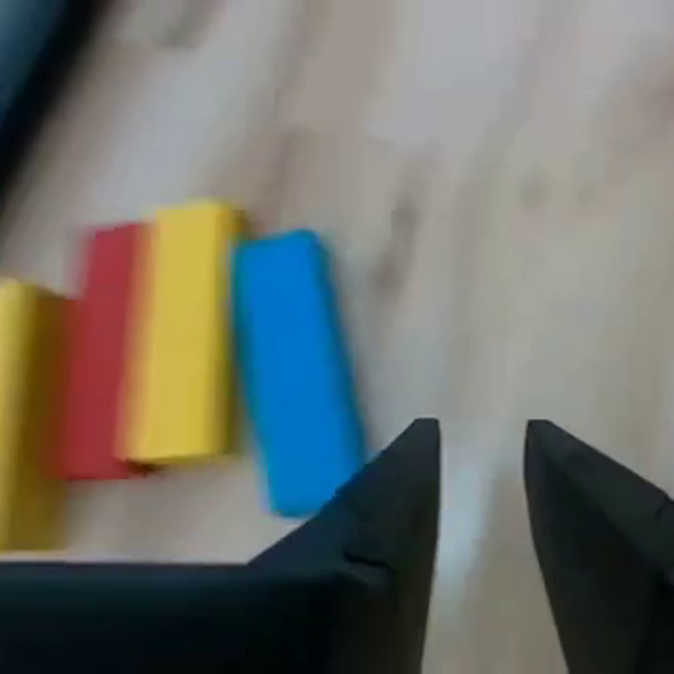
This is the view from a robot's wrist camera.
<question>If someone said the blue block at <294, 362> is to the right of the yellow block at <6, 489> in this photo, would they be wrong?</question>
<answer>no</answer>
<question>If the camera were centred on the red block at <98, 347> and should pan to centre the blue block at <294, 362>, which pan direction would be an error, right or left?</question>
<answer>left</answer>
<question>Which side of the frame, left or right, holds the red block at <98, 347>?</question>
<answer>left</answer>
